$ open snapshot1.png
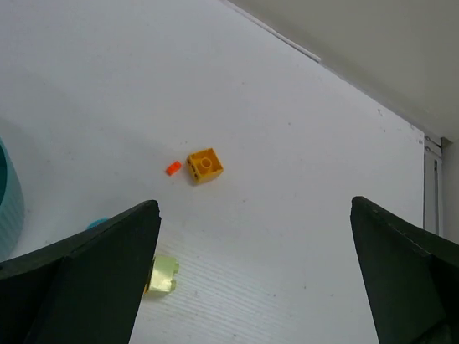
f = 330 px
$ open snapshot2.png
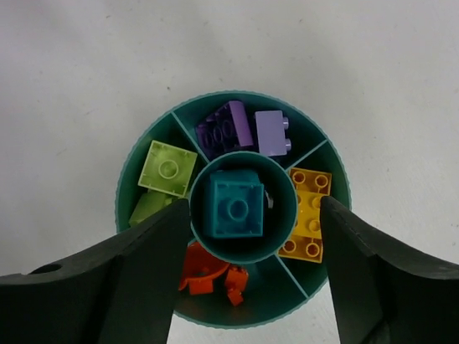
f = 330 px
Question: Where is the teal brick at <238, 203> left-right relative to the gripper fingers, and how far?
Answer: left 1.1 cm

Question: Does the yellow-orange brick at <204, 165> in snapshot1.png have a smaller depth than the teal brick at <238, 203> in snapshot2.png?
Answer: no

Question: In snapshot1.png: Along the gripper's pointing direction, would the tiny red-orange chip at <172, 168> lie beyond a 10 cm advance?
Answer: yes

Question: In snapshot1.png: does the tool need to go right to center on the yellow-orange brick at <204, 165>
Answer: no

